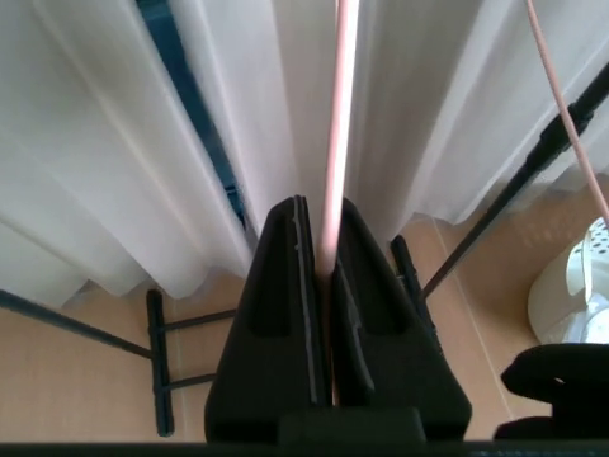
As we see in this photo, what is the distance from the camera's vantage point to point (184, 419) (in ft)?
3.490

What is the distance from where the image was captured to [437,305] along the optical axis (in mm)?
1165

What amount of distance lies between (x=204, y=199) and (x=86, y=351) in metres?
0.698

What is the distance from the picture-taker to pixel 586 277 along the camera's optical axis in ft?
2.712

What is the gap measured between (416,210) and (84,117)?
92.7 centimetres

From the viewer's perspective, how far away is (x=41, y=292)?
1128mm

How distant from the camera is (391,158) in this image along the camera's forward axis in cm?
83.8

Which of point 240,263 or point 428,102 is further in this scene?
point 240,263

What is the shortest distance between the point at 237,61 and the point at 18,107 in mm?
300

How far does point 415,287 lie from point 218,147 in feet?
2.361

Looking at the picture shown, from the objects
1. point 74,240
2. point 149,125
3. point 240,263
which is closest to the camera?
point 149,125

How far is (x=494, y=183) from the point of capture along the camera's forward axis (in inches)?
41.69

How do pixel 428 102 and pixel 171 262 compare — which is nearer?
pixel 428 102

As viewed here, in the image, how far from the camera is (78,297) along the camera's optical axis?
48.93 inches

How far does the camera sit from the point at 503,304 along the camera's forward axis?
3.806 feet

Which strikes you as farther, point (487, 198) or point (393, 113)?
point (487, 198)

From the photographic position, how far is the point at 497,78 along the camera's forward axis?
68.1cm

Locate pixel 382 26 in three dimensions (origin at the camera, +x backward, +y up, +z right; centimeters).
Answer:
(-54.6, 26.6, 10.2)

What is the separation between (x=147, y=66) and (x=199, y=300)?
83.2 cm

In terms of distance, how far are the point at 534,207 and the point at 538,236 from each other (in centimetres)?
10.1

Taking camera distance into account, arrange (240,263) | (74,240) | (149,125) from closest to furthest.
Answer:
(149,125), (74,240), (240,263)

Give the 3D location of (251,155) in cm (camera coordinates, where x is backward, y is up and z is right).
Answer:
(-70.6, 12.6, -9.1)

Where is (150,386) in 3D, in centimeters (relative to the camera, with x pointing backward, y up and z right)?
(-111.3, -43.7, -42.6)
